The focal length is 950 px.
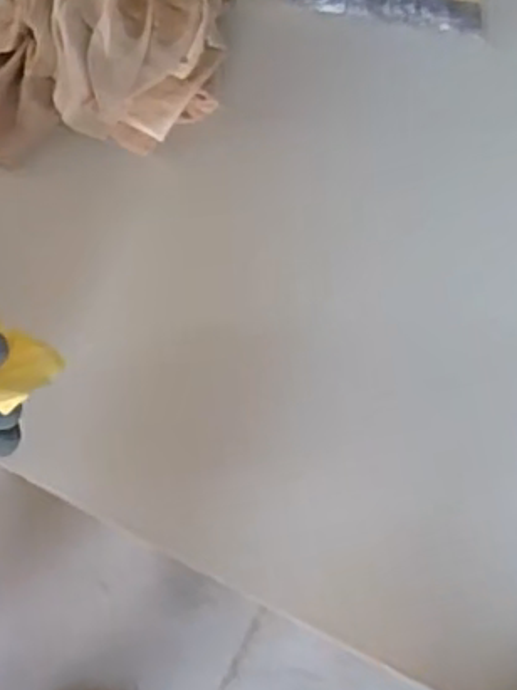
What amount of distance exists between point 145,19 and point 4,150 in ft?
0.386

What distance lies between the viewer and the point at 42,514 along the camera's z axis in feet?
4.242

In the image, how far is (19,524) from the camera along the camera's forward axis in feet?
4.268

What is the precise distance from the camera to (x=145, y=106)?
57.2 centimetres

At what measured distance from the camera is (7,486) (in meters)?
1.315

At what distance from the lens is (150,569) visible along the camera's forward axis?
1267 millimetres

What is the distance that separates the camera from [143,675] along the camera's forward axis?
49.43 inches

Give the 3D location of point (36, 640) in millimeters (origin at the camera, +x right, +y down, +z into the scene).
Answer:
(-277, 367, 1273)

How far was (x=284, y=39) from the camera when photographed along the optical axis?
0.612 metres

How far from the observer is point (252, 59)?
610 millimetres

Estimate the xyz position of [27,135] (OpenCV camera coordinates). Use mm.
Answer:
(-141, -130, 587)

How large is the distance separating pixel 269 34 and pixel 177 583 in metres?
0.832

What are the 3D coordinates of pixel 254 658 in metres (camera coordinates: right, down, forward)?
(-0.003, 0.387, 1.244)

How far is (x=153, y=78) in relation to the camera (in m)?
0.566
